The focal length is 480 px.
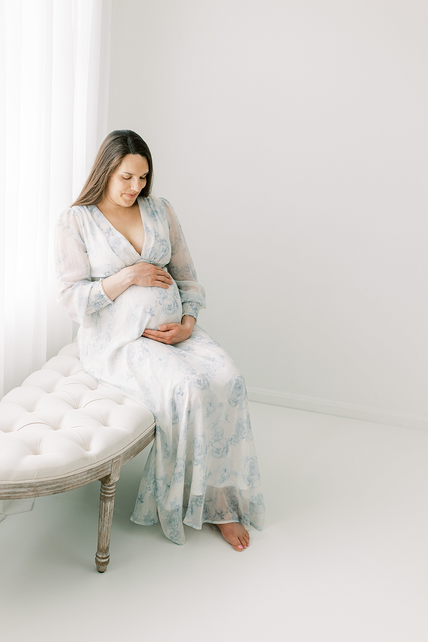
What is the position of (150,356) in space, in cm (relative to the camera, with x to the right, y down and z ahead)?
(-22, 13, 170)

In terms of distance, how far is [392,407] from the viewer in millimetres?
2750

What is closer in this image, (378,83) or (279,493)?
(279,493)

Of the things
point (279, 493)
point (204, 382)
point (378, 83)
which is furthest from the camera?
point (378, 83)

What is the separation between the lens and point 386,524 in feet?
6.16

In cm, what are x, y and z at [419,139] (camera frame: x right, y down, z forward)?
(104, -92, 246)

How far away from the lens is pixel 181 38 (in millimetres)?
2629

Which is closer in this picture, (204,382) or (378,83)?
(204,382)

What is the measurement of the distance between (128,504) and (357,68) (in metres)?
2.32

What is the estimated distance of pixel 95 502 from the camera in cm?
186

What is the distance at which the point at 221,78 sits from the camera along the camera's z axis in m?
2.63

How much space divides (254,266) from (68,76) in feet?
4.40

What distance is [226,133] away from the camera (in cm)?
268

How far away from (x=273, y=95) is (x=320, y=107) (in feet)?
0.86

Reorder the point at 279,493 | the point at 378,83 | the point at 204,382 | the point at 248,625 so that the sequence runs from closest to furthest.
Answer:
1. the point at 248,625
2. the point at 204,382
3. the point at 279,493
4. the point at 378,83

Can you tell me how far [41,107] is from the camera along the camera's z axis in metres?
1.89

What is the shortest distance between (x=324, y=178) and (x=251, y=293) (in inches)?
29.4

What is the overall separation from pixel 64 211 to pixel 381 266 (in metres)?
1.68

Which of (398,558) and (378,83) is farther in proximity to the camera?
(378,83)

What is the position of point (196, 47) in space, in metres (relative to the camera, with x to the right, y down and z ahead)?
(-0.09, -1.48, 2.62)

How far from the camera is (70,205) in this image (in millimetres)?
1834

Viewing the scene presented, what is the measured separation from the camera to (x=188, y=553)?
5.35 ft

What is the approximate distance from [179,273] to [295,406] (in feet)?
4.07
